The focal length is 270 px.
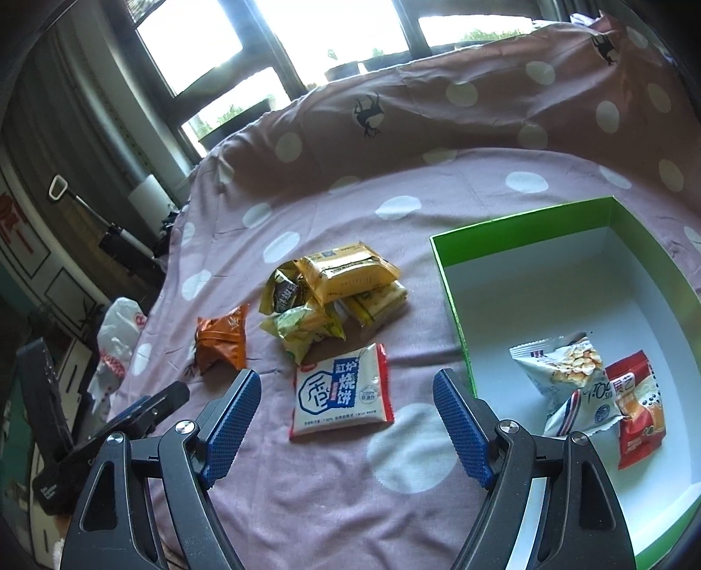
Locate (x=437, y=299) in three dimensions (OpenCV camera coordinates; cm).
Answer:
(8.7, 0.0, 25.4)

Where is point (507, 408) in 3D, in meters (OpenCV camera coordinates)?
(0.115, 0.079, 0.160)

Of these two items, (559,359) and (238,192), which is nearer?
(559,359)

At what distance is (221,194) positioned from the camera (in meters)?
0.573

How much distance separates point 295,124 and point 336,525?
2.217 ft

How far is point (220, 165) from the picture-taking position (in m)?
0.579

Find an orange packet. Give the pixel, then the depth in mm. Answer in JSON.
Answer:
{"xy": [221, 344], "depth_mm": 289}

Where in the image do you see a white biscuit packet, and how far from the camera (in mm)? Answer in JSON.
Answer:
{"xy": [342, 395], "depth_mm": 212}

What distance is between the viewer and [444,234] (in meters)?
0.199

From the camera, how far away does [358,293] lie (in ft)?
0.895

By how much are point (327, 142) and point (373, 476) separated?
585 mm

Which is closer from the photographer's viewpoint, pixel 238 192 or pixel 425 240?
pixel 425 240

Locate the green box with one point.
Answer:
(451, 281)

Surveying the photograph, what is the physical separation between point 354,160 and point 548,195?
387 millimetres

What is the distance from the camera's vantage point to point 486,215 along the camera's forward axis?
293mm

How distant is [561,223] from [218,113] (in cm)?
149.3

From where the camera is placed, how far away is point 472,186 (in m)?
0.346

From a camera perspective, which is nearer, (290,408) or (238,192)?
(290,408)

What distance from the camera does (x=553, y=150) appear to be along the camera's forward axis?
336mm

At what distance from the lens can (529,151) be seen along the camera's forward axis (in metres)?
0.342
